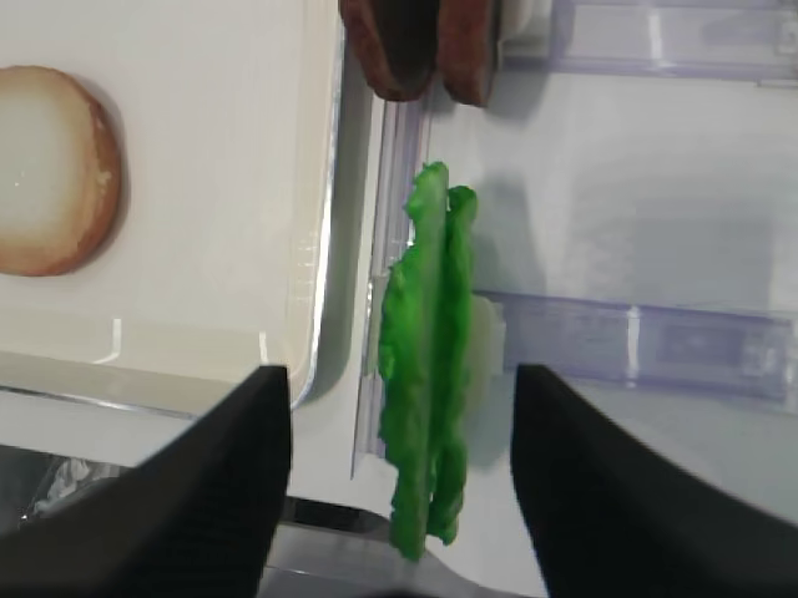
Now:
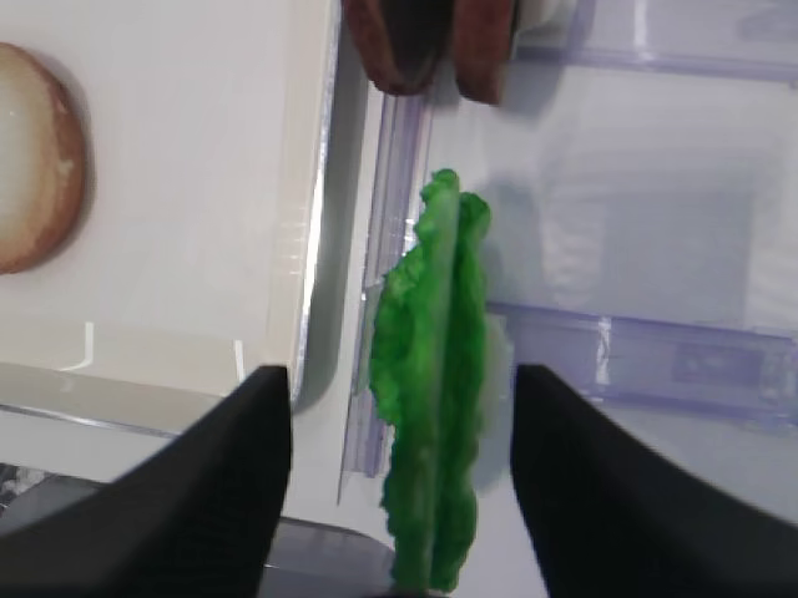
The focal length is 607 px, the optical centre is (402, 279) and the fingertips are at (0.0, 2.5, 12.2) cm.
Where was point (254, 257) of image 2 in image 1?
[272, 254]
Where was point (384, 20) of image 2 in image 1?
[379, 32]
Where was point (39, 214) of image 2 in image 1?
[81, 220]
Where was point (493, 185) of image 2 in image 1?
[487, 184]
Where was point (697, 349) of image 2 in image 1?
[682, 330]
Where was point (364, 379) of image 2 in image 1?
[373, 363]
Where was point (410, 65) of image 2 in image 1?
[407, 75]
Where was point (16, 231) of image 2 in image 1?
[61, 235]
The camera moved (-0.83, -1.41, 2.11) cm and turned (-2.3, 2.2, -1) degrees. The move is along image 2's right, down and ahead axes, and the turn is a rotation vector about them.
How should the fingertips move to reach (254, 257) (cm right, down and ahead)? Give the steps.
Same point in image 1: (272, 254)
Lens distortion: small
With the camera's turn undone = (272, 254) rotated by (2.3, -2.2, 1) degrees = (248, 227)
Parallax in y = 227 - 257 = -30 px
Pixels from centre = 227 - 279 = -52 px
Depth = (focal length * move down - pixels from centre * move ahead) / parallax = (607 * (-1.41) - (-52) * 2.11) / (-30) = (-855.87 - (-109.72)) / (-30) = -746.15 / (-30) = 24.9 cm
Right of the camera = (x - centre x) * depth / focal length = (254 - 402) * 24.9 / 607 = -6.1 cm
Down from the camera = (y - centre y) * depth / focal length = (257 - 279) * 24.9 / 607 = -0.9 cm
Offset = (right, down, depth) - fingertips = (-6.1, -0.9, 24.9) - (0.0, 2.5, 12.2) = (-6.1, -3.4, 12.7) cm
Between the fingers? no
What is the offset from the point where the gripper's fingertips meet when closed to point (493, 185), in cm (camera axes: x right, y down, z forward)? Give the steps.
Same point in image 1: (487, 184)
Lens distortion: small
With the camera's turn undone = (487, 184) rotated by (2.3, -2.2, 1) degrees = (466, 161)
Parallax in x = 466 - 493 = -27 px
Pixels from centre = 466 - 402 = 64 px
Depth = (focal length * move right - pixels from centre * move ahead) / parallax = (607 * (-0.83) - 64 * 2.11) / (-27) = (-503.81 - 135.04) / (-27) = -638.85 / (-27) = 23.7 cm
Right of the camera = (x - centre x) * depth / focal length = (493 - 402) * 23.7 / 607 = 3.6 cm
Down from the camera = (y - centre y) * depth / focal length = (185 - 279) * 23.7 / 607 = -3.7 cm
Offset = (right, down, depth) - fingertips = (3.6, -3.7, 23.7) - (0.0, 2.5, 12.2) = (3.6, -6.2, 11.5) cm
Between the fingers? no
